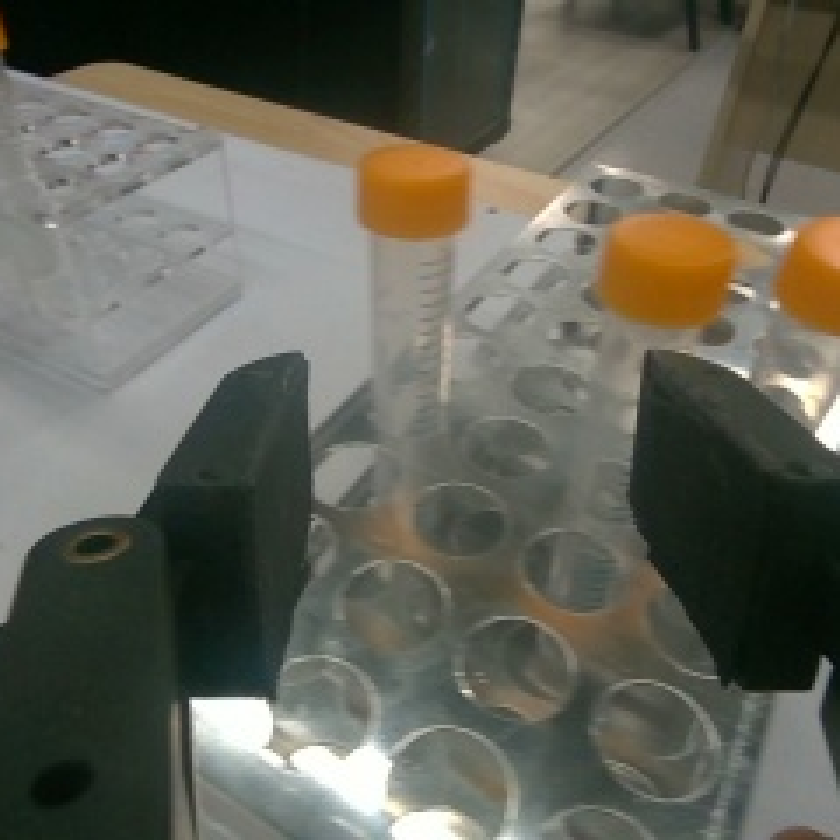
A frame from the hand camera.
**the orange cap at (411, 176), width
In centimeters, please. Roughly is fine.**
2 centimeters.

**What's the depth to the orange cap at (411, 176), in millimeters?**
133 millimeters.

